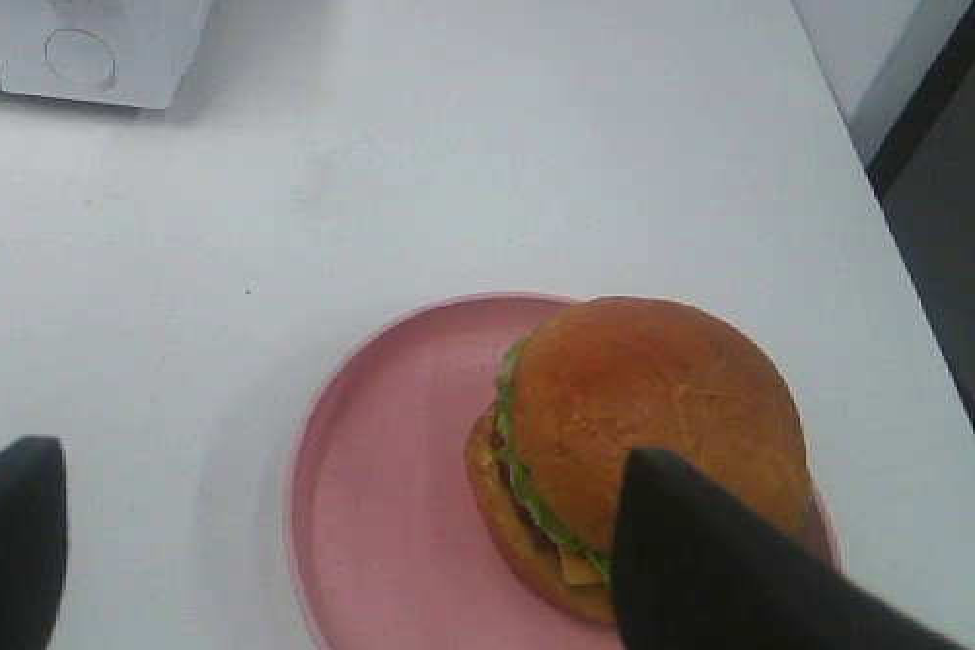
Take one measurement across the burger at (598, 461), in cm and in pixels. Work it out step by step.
Actual size ≈ 11.6 cm
Edges: (477, 499), (793, 402)
Size in pixels = √((793 − 477)² + (499 − 402)²) = 331 px
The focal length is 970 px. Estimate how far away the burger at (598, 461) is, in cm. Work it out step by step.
Depth = focal length × actual size ÷ size in pixels = 970 × 11.6 ÷ 331 = 34.0 cm
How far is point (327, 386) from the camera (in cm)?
39.2
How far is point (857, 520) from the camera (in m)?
0.401
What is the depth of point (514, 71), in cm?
59.4
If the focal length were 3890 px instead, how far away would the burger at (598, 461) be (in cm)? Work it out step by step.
Depth = focal length × actual size ÷ size in pixels = 3890 × 11.6 ÷ 331 = 136.3 cm
